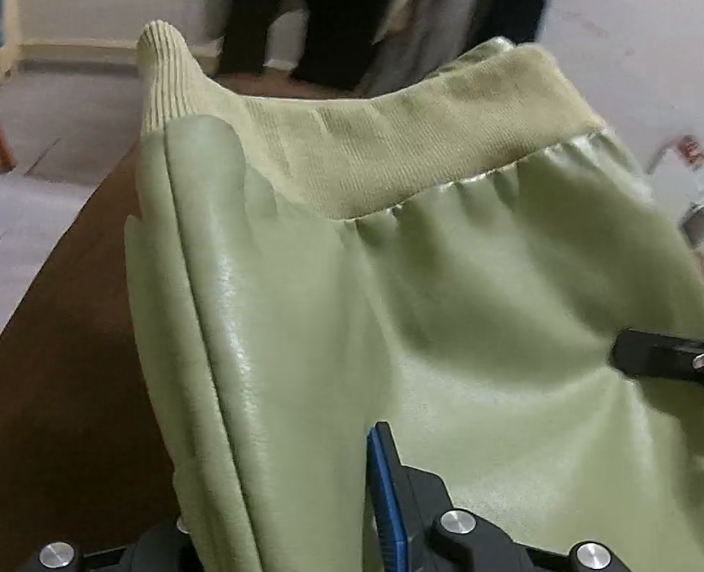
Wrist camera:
Prompt: Range to the green jacket seen at (427, 309), in centimetres?
Response: Its depth is about 13.6 centimeters.

Prompt: Need the closer of point (251, 83) and point (365, 269) to the camera.
Response: Closer: point (365, 269)

Prompt: Measure the green jacket seen at (427, 309) to point (567, 109), straight line. Use centimetres.
Response: ~11.8 centimeters

Prompt: Is it the case that point (546, 276) lies farther from the camera than point (567, 109)? (Y/N)
Response: N

Prompt: please estimate depth for point (524, 308)
Use centimetres.
Response: Close to 14.0 centimeters.

Prompt: Which lies at the greater depth: point (85, 144) or point (675, 290)?
Response: Point (85, 144), it's more distant.

Prompt: Judging from the image, how far is point (675, 290) from point (251, 83), in centimetres?
Response: approx 39.2 centimeters

Prompt: Using depth, how far is point (546, 276) from point (365, 269), in centimetres?
Response: Around 6.5 centimeters.

